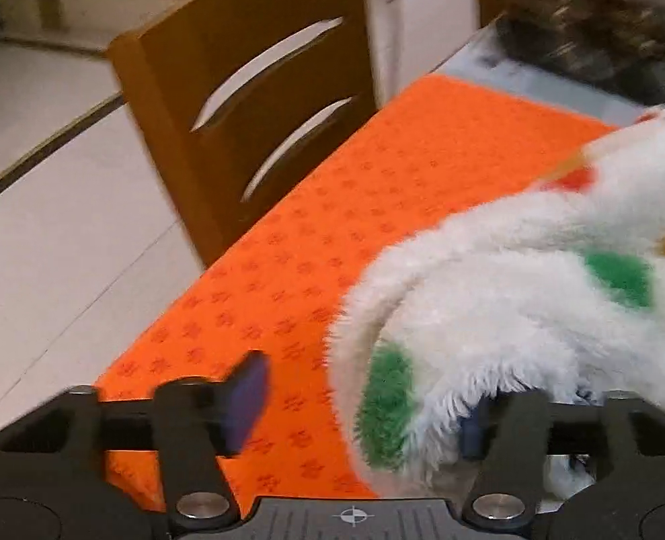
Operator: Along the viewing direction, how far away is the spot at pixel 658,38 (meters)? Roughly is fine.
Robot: 0.44 meters
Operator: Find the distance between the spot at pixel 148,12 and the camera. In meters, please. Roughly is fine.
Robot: 2.39 meters
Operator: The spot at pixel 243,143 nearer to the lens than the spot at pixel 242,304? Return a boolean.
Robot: false
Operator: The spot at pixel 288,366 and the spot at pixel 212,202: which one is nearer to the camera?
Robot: the spot at pixel 288,366
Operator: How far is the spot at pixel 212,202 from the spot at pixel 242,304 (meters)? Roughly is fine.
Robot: 0.15 meters
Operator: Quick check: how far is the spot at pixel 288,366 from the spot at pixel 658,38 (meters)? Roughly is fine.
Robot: 0.53 meters
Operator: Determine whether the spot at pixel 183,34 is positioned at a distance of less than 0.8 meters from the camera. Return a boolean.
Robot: true
